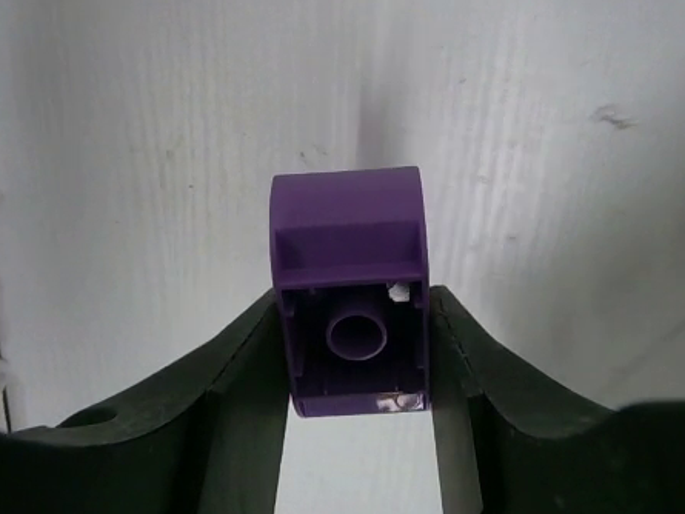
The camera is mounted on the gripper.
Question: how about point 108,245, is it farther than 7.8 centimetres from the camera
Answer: yes

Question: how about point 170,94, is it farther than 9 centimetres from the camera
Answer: yes

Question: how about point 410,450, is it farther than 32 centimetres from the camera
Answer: no

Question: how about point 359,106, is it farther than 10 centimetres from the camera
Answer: yes

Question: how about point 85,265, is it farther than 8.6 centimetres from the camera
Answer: yes

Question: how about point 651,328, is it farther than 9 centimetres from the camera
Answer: yes

